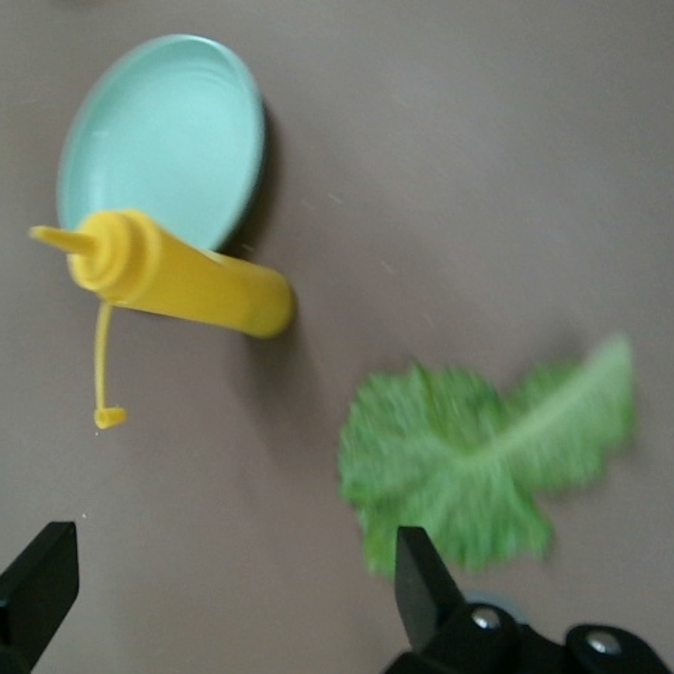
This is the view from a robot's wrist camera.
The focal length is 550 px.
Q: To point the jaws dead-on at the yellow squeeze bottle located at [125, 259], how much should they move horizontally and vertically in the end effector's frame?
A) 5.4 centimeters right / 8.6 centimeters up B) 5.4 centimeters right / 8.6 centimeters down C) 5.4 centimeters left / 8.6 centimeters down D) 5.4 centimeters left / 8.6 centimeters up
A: D
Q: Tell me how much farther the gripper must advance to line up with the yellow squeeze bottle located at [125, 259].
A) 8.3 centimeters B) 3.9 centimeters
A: A
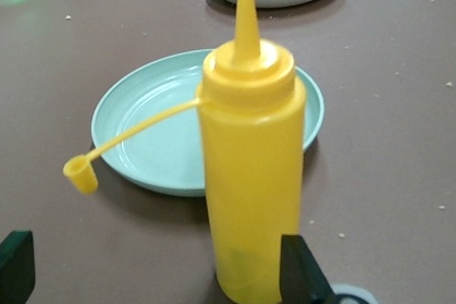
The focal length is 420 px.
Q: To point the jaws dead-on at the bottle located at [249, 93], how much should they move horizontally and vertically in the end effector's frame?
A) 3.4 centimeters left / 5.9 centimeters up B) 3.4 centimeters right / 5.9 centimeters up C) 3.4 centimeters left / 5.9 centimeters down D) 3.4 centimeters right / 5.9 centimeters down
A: B
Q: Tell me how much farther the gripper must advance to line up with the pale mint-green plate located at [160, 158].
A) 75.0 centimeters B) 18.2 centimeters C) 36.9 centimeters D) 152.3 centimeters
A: B
